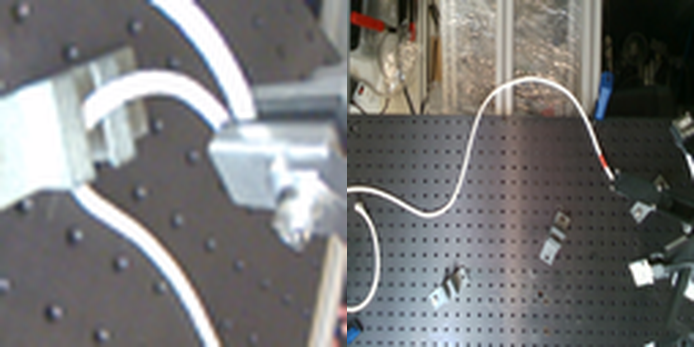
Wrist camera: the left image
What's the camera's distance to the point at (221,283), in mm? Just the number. 256
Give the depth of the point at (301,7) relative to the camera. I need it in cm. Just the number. 30.7
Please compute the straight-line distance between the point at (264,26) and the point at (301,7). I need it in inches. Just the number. 1.7
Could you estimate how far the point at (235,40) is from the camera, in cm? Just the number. 26.3
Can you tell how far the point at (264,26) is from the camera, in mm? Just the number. 280
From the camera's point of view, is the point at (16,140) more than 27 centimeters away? no
